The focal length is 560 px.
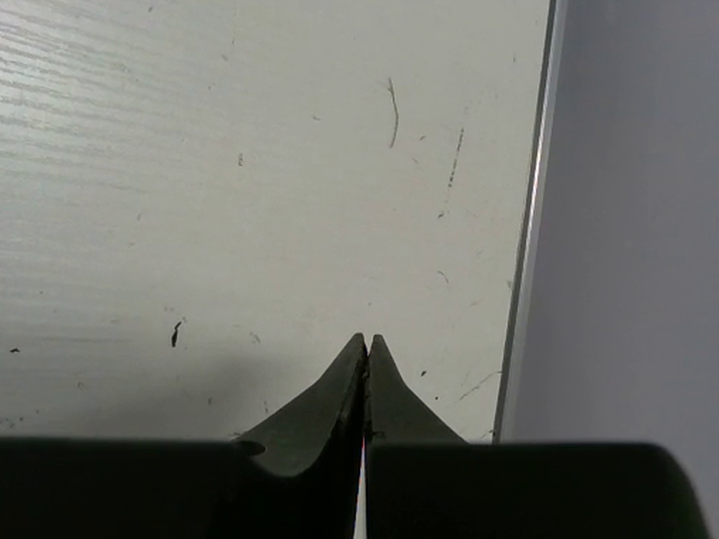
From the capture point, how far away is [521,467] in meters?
0.032

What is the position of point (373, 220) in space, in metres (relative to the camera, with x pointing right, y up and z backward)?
(0.006, 0.021, -0.240)

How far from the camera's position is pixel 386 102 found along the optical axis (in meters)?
0.240

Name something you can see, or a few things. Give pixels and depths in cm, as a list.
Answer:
- bare table (151, 151): 18.7 cm

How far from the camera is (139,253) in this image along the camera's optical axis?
0.613 feet

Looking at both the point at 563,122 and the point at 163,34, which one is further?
the point at 563,122

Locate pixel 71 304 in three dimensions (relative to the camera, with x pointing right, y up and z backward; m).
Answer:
(-0.089, -0.011, -0.176)

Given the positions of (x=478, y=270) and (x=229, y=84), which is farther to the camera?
(x=478, y=270)

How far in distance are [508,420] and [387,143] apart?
0.183m

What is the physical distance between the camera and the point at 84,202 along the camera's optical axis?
0.578ft

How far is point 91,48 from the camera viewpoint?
17.4cm

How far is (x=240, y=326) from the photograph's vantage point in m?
0.209

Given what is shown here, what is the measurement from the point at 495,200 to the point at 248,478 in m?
0.262

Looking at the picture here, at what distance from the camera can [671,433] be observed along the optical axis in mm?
280

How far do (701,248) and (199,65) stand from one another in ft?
0.824

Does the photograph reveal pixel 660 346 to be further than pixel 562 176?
No

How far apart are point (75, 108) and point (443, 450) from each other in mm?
177

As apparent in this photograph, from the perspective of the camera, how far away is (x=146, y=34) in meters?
0.183
